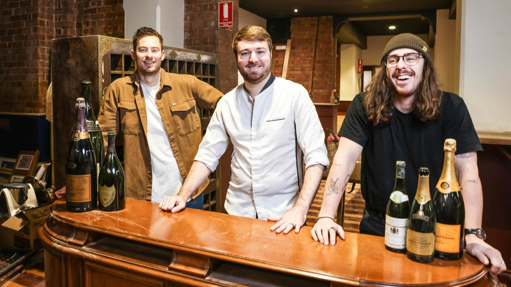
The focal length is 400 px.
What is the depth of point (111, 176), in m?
1.709
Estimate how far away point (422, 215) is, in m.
1.191
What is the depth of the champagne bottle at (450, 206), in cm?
121.3
